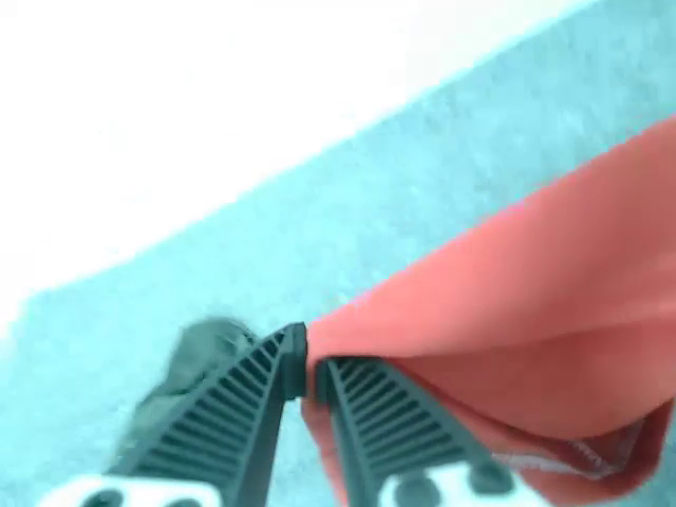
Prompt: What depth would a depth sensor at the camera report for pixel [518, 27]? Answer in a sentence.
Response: The camera is separated from pixel [518, 27] by 0.403 m.

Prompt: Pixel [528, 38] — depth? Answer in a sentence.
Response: The camera is separated from pixel [528, 38] by 0.397 m.

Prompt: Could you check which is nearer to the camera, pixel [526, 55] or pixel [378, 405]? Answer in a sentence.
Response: Checking pixel [526, 55] against pixel [378, 405], the one with less depth is pixel [378, 405].

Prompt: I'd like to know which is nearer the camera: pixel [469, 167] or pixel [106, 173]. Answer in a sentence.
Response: Of pixel [469, 167] and pixel [106, 173], the one in front from the camera's view is pixel [469, 167].

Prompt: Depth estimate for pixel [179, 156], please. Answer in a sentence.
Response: From where the picture was taken, pixel [179, 156] is about 0.475 m away.

